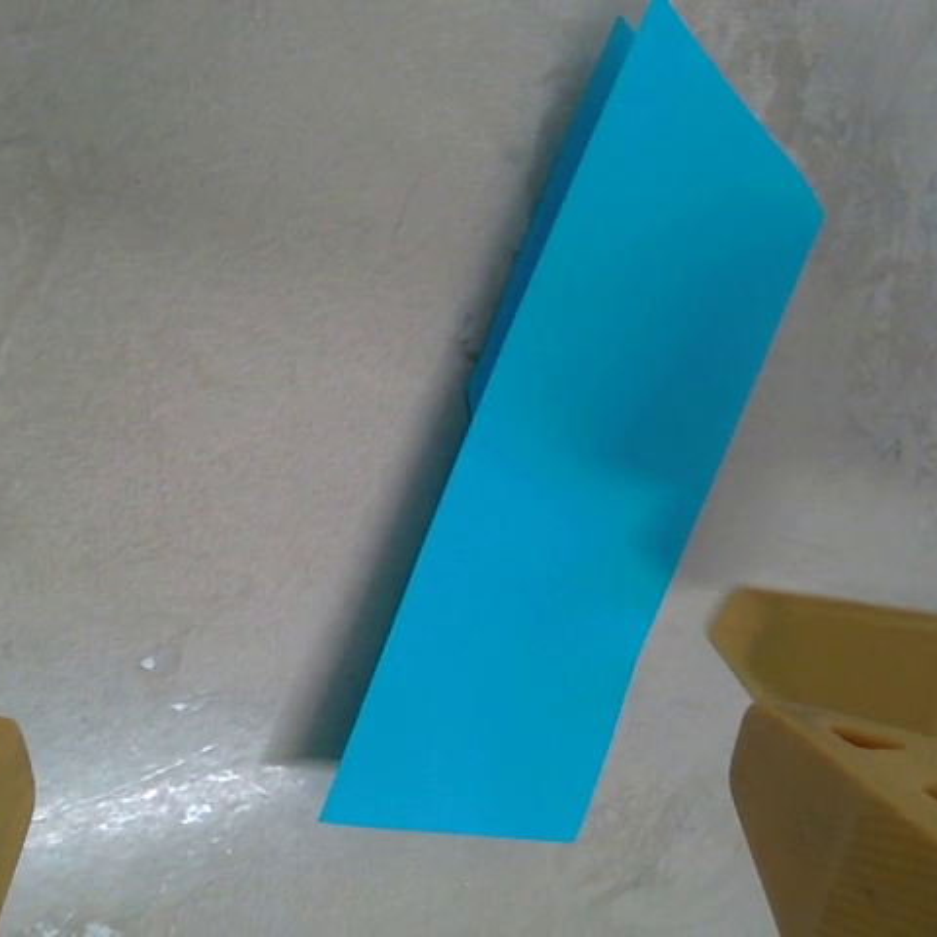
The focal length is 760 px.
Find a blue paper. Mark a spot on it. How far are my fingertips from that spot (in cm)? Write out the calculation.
Where the fingertips would meet: at (373, 741), depth ≈ 9.4 cm
Blue paper: at (662, 282), depth ≈ 19.8 cm
Ahead = object depth - fingertip depth = 19.8 - 9.4 = 10.4 cm
Right of the fingertips ≈ 7.6 cm
Down from the fingertips ≈ -8.2 cm
Distance = sqrt(ahead^2 + right^2 + down^2) = sqrt(10.4^2 + 7.6^2 + (-8.2)^2) = 15.3 cm
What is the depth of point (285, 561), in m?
0.155
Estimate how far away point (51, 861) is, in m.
0.136
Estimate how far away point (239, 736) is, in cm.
15.5
